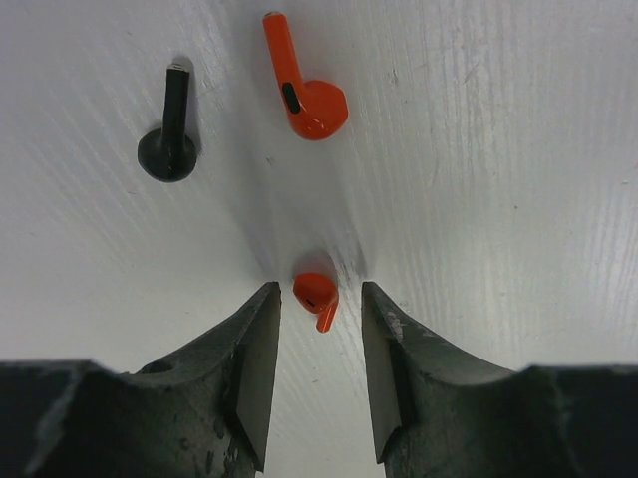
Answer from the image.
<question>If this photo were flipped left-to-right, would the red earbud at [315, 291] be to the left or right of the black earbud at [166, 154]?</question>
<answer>Left.</answer>
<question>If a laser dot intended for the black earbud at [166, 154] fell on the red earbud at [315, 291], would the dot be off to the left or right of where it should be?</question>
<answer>Right.</answer>
